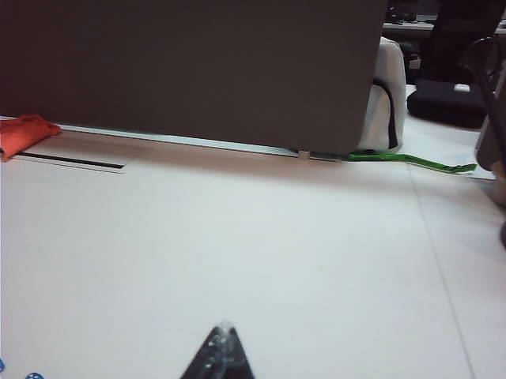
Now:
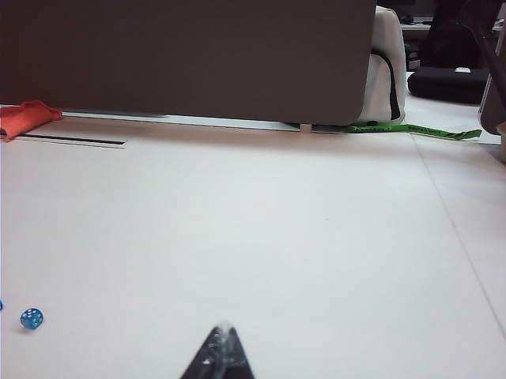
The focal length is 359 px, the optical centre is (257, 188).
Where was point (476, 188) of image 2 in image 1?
[468, 233]
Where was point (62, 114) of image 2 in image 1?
[60, 128]
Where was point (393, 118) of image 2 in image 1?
[390, 147]
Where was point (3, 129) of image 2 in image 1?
[1, 147]
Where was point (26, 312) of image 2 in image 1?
[28, 377]
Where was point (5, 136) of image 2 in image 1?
[3, 154]
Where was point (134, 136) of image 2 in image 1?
[134, 159]
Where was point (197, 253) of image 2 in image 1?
[194, 306]
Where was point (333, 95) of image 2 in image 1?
[332, 126]
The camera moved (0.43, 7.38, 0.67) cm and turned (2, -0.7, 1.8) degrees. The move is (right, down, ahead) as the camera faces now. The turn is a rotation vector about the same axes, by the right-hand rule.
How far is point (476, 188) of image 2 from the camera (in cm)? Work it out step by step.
In image 1: (468, 233)
Lens distortion: small
Corrected for the turn = (468, 233) rotated by (-2, 0.7, -1.8) degrees = (476, 239)
Shift in y = 239 - 188 = 51 px
Pixels from centre = 239 - 188 = 51 px
Depth = (focal length * move down - pixels from centre * move ahead) / shift = (359 * 7.38 - 51 * 0.67) / 51 = (2649.42 - 34.17) / 51 = 2615.25 / 51 = 51.3 cm
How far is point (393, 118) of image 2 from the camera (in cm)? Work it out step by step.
In image 1: (390, 147)
Lens distortion: small
Corrected for the turn = (390, 147) rotated by (-2, 0.7, -1.8) degrees = (393, 155)
Shift in y = 155 - 118 = 37 px
Pixels from centre = 155 - 188 = -33 px
Depth = (focal length * move down - pixels from centre * move ahead) / shift = (359 * 7.38 - (-33) * 0.67) / 37 = (2649.42 - (-22.11)) / 37 = 2671.53 / 37 = 72.2 cm
